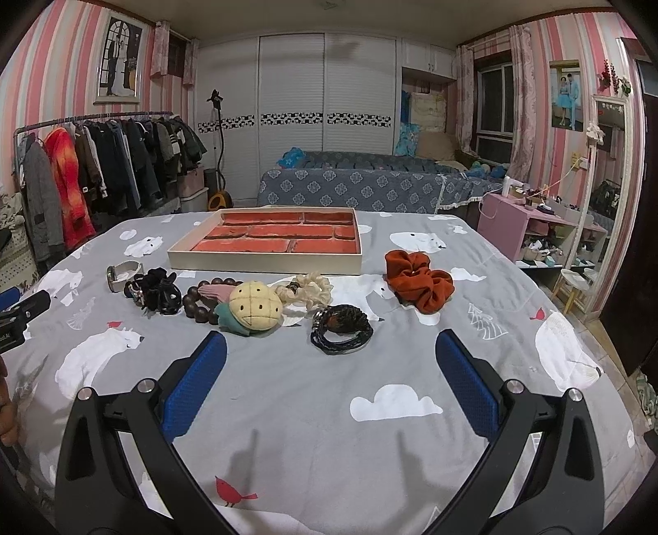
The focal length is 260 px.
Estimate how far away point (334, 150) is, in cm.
336.9
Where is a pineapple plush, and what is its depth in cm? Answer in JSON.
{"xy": [252, 309], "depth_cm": 25.5}
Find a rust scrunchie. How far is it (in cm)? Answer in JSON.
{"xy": [426, 287], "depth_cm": 29.2}
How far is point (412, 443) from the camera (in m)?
0.151
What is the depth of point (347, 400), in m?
0.192
